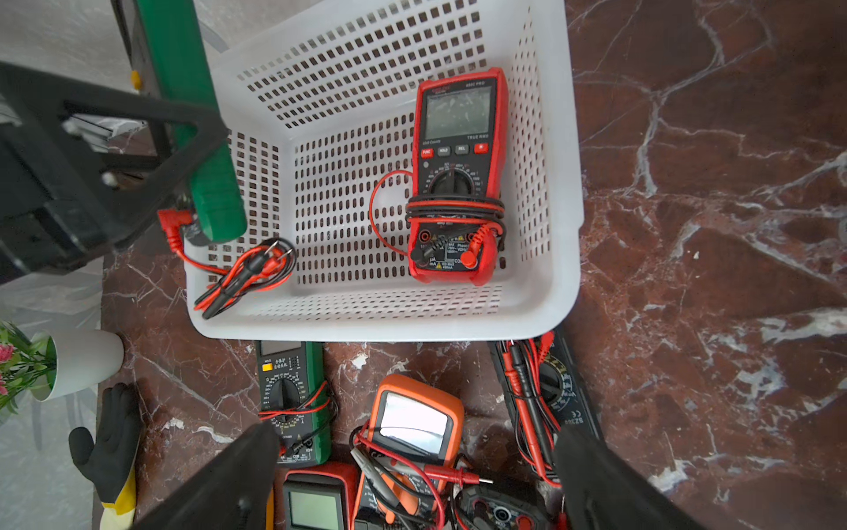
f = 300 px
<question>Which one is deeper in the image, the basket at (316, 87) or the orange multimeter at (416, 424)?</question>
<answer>The basket.</answer>
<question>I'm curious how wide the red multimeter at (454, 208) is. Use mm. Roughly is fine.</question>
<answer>About 75 millimetres across.</answer>
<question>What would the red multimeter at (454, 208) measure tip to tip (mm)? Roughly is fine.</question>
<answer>It comes to about 168 millimetres.</answer>
